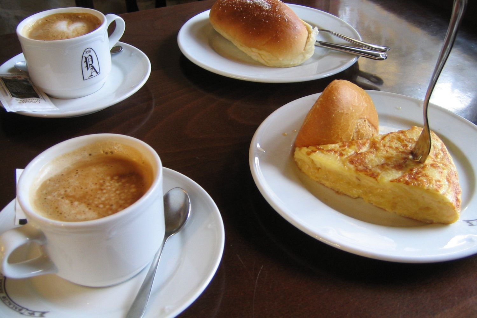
In the real world, how wide is the white ceramic cup near (70, 56)?
A: 3.2 inches
B: 6.6 inches
C: 13.3 inches
D: 1.6 inches
A
Distance from camera: which is greater, the metal spoon near (25, 69) or the browned omelette crust near (390, 172)?
A: the metal spoon
B: the browned omelette crust
A
Tell which is farther away: the white ceramic cup near (70, 56) or the white plate near (252, 70).
A: the white plate
B: the white ceramic cup
A
Sanity check: how long is the white plate near (252, 70) really?
A: 7.8 inches
B: 17.0 inches
C: 3.6 inches
D: 1.6 inches
A
Let me know the length of the browned omelette crust near (390, 172).
A: 3.1 inches
B: 1.8 inches
C: 5.3 inches
C
How far does the crusty bread roll near (338, 117) lie from the point of view of this shot?
A: 10.9 inches
B: 26.1 inches
C: 16.9 inches
C
